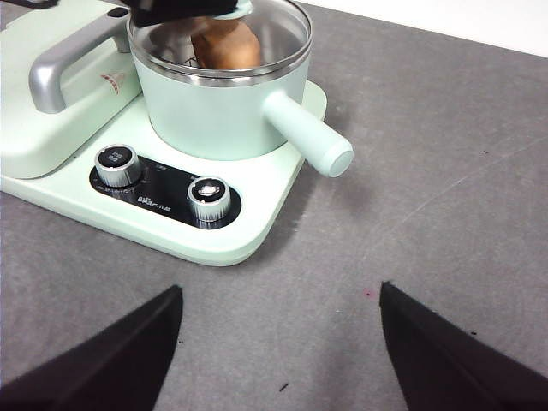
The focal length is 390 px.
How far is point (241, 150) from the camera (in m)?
0.349
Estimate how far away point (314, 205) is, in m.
0.401
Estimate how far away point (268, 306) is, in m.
0.326
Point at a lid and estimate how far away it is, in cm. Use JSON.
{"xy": [263, 43], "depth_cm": 37.3}
